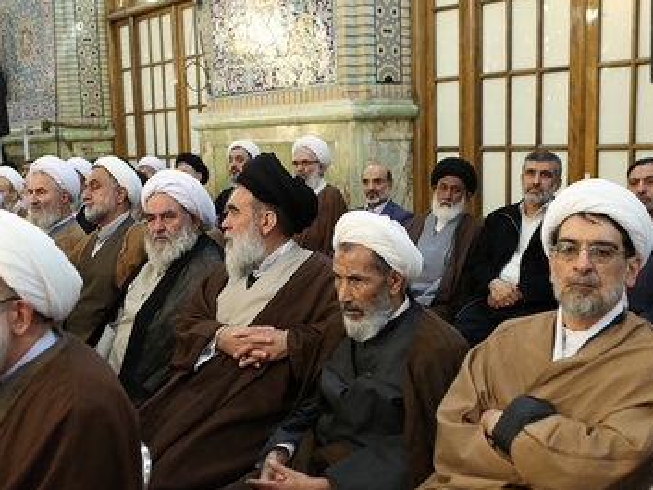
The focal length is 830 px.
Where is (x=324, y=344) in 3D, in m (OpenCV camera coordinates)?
(-0.01, 0.33, 2.72)

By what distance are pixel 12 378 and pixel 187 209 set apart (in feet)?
5.80

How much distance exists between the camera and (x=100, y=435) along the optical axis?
1645 millimetres

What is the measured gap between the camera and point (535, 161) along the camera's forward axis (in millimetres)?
4159

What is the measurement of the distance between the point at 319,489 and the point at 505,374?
23.1 inches

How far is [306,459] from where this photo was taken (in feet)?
8.02

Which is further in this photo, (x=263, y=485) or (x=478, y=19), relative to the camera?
(x=478, y=19)

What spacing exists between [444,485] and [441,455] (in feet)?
0.24

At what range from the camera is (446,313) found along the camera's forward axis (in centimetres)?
434

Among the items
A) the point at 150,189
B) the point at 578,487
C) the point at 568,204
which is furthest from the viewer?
the point at 150,189

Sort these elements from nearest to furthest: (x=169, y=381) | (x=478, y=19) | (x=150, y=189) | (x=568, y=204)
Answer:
(x=568, y=204), (x=169, y=381), (x=150, y=189), (x=478, y=19)

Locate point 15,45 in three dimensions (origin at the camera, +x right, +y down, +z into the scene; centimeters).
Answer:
(-381, -246, 1007)

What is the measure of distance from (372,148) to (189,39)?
10.3 ft

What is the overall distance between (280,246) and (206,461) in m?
0.90

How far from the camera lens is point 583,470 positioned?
1795 millimetres

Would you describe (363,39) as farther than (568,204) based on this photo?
Yes

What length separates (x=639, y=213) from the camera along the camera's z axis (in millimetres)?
2170

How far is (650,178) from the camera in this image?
387 cm

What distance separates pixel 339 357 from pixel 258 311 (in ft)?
1.75

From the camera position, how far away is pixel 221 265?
3.36 meters

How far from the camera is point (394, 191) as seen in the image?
6.16 metres

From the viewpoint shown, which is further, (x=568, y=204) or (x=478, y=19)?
(x=478, y=19)

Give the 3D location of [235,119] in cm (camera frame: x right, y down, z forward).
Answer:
(-74, -102, 679)
